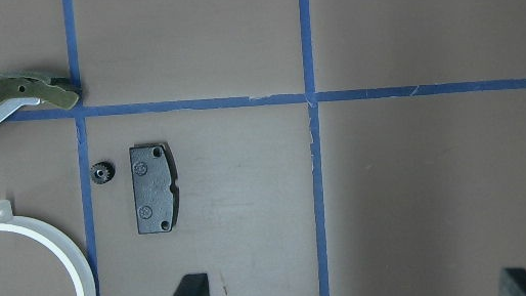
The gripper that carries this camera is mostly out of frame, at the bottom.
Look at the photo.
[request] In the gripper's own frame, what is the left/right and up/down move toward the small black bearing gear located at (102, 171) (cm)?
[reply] 22.8 centimeters left / 4.0 centimeters down
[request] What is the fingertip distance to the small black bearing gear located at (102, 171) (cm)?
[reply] ~39.2 centimeters
